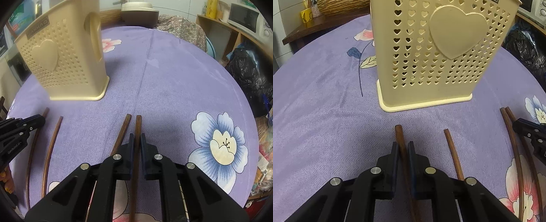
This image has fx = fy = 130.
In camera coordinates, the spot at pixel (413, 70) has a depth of 11 cm.
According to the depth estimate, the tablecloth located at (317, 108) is 14 cm from the camera.
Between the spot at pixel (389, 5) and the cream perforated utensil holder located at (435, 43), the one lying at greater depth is the cream perforated utensil holder located at (435, 43).
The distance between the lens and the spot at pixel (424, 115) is 15 cm.
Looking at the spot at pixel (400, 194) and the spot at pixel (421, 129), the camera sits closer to the spot at pixel (400, 194).
